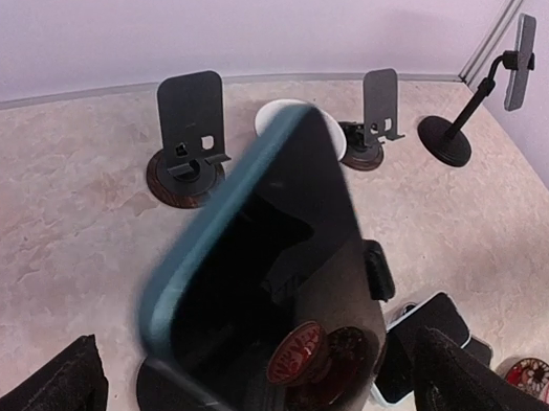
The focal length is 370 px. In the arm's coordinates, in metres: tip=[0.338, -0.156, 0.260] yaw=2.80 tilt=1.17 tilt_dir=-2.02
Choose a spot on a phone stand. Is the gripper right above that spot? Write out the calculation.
Phone stand: at (191, 187)
Spot straight below the gripper: (195, 409)
Gap right in the image ≈ -0.019 m
Gap up in the image ≈ 0.238 m
Image right, in the arm's axes = (cos(yaw), sin(yaw)) = (cos(2.80), sin(2.80)) = (-0.942, 0.335)
Image up, in the arm's axes = (-sin(yaw), cos(yaw)) = (-0.335, -0.942)
Move = gap right × image right + gap up × image up = -0.019 × (-0.942, 0.335) + 0.238 × (-0.335, -0.942) = (-0.062, -0.231) m
Target = tip + move = (0.338, -0.156) + (-0.062, -0.231) = (0.276, -0.387) m
Length of the move = √((-0.062)² + (-0.231)²) = 0.239 m
Lined up (within 0.02 m)? 0.239 ≥ 0.02, so no
